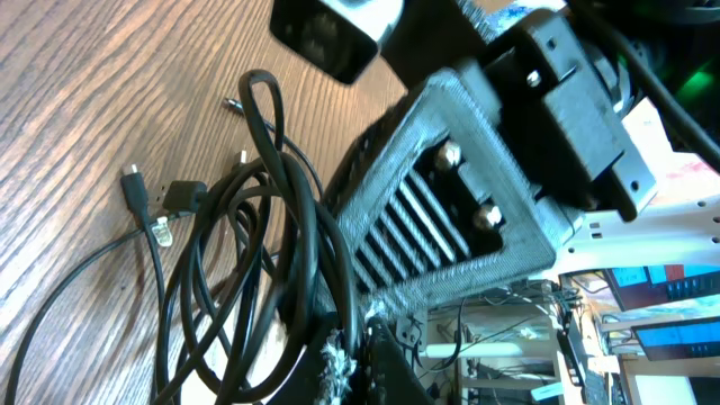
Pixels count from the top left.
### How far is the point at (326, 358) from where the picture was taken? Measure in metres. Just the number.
0.068

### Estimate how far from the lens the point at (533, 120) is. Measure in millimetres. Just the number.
99

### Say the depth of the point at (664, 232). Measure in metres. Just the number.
0.325

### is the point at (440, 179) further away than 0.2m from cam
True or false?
false

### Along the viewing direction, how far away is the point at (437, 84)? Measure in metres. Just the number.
0.098

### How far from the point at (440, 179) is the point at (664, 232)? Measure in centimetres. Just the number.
33.5

